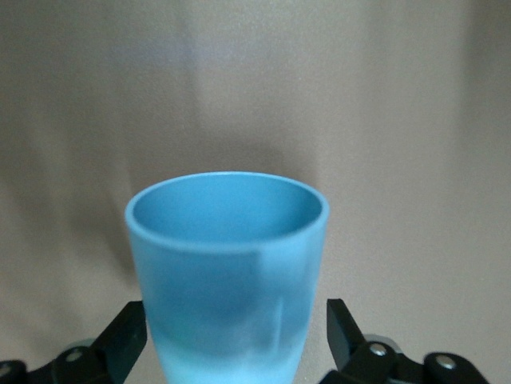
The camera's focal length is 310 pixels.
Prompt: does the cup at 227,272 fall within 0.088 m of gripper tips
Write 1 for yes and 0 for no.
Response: 1

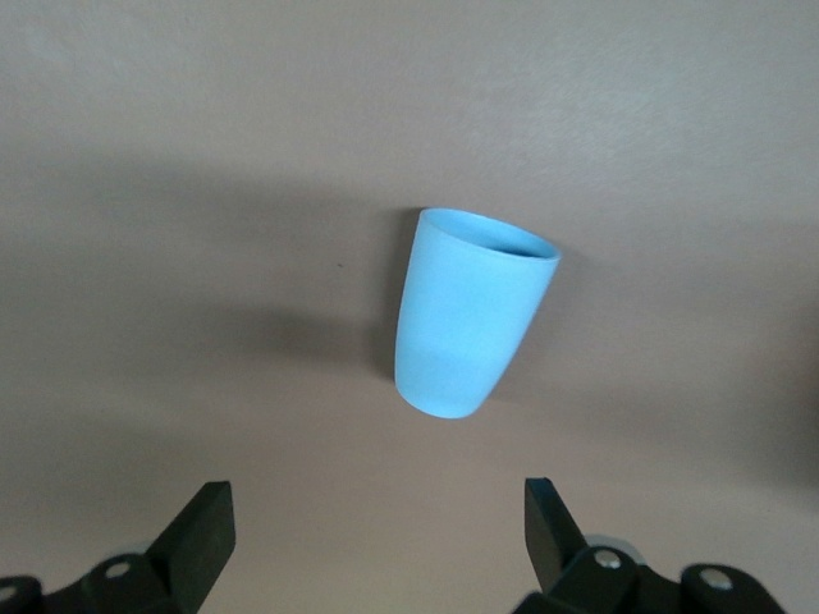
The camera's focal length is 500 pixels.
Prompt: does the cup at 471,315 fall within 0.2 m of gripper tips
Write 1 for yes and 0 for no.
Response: 1

